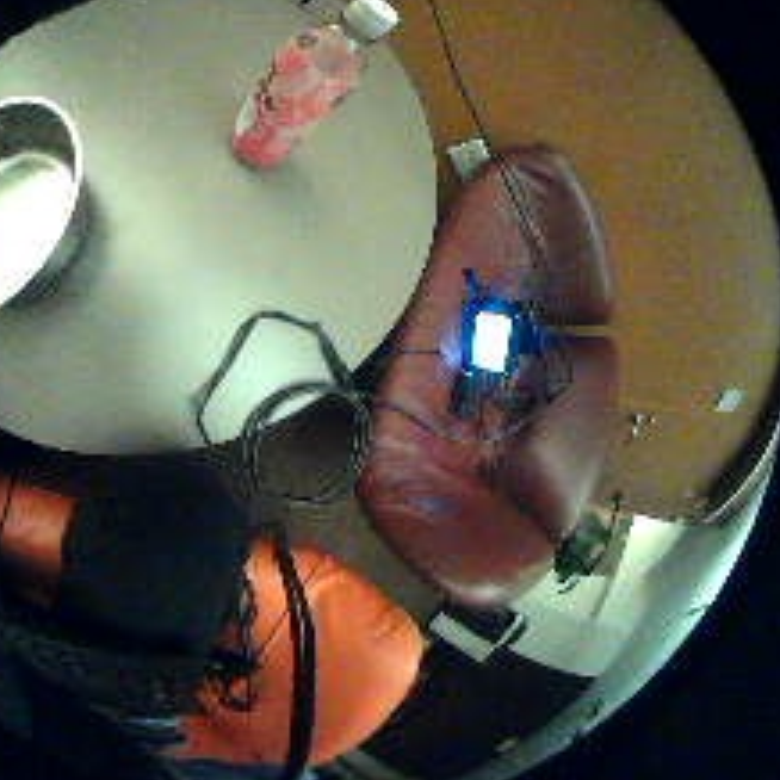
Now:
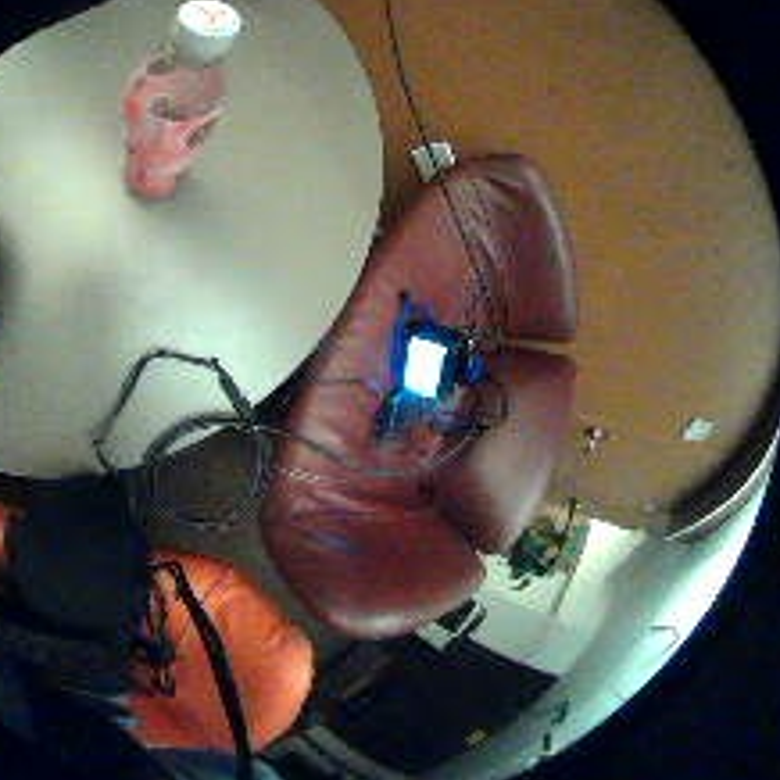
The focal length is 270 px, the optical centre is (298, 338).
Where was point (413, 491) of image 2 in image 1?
[488, 466]
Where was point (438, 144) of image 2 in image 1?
[475, 141]
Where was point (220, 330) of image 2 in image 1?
[312, 301]
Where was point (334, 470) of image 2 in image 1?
[424, 440]
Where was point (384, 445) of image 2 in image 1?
[462, 418]
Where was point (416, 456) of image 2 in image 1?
[489, 431]
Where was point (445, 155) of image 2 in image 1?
[480, 151]
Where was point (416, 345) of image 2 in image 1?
[483, 318]
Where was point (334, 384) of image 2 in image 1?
[417, 355]
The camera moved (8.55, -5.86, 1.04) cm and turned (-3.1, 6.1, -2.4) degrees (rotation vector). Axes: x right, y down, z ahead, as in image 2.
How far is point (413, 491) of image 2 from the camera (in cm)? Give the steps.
In image 1: (488, 466)
Lens distortion: too large to triangulate
Depth: about 51.9 cm
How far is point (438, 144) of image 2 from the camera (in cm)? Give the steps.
In image 1: (475, 141)
Lens distortion: too large to triangulate
Depth: about 52.7 cm
